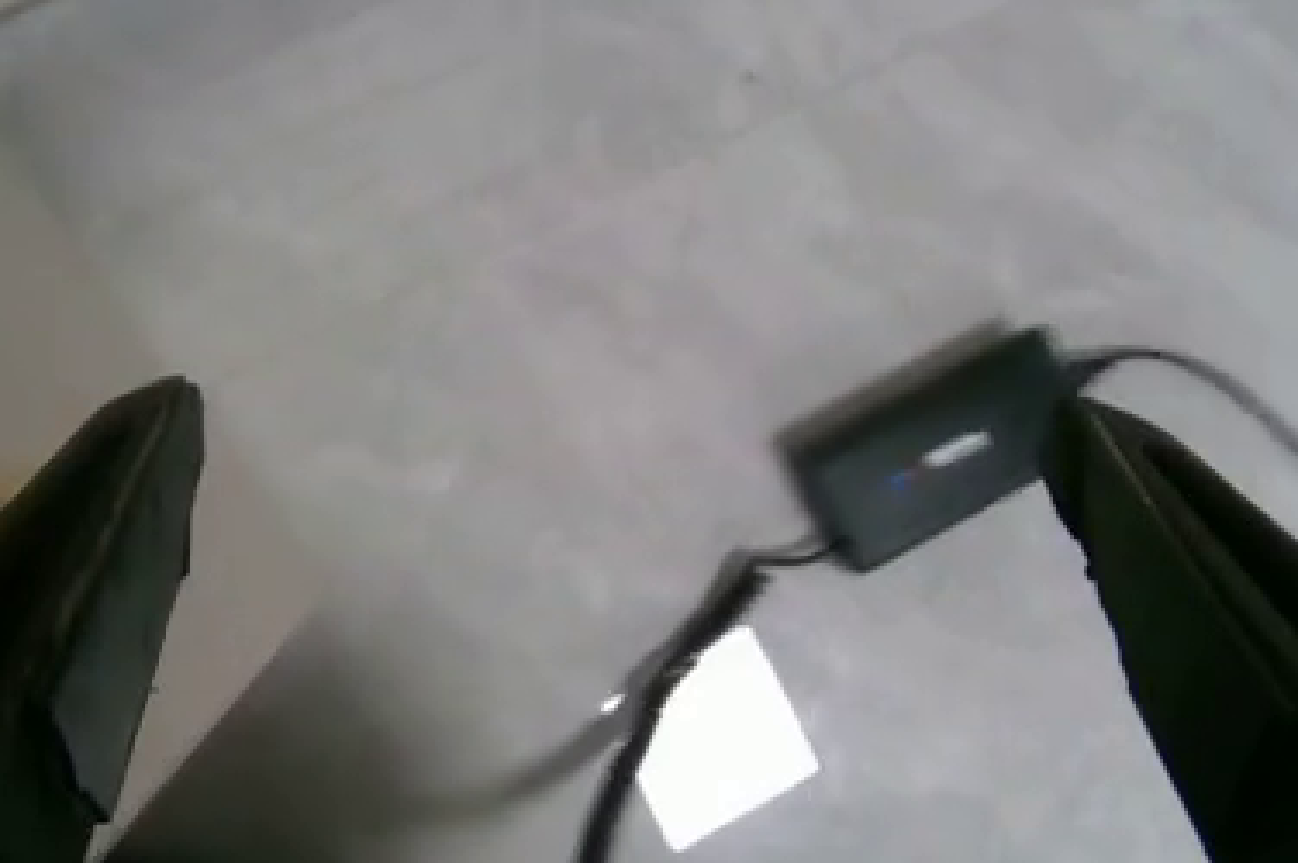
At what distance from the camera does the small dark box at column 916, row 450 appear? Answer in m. It's roughly 0.83 m from the lens.
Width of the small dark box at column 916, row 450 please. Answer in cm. Roughly 12 cm.
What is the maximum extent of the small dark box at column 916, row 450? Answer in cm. Best guess, 23 cm.
